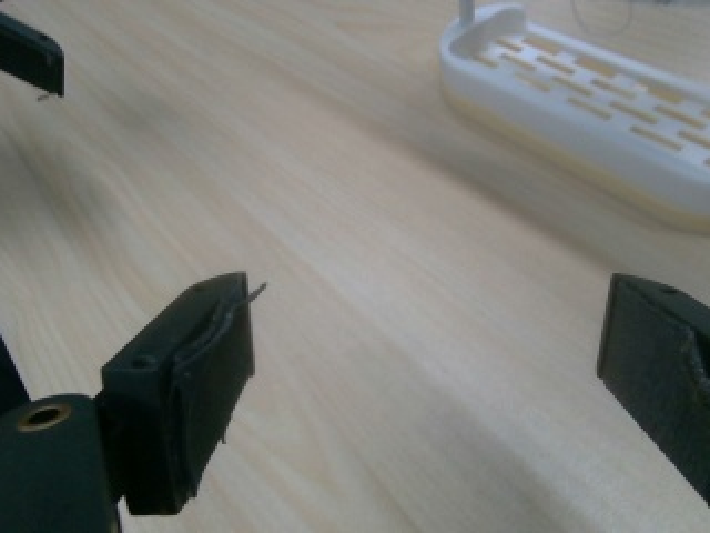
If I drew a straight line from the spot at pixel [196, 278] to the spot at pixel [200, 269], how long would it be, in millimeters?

4

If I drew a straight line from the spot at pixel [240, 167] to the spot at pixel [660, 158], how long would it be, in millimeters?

183

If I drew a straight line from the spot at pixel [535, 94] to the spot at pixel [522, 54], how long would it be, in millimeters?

54

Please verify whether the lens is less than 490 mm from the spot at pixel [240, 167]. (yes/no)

Yes

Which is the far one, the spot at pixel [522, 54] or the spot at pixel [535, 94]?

spot at pixel [522, 54]

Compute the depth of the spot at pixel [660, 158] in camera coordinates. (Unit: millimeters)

167

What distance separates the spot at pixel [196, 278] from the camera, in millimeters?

206

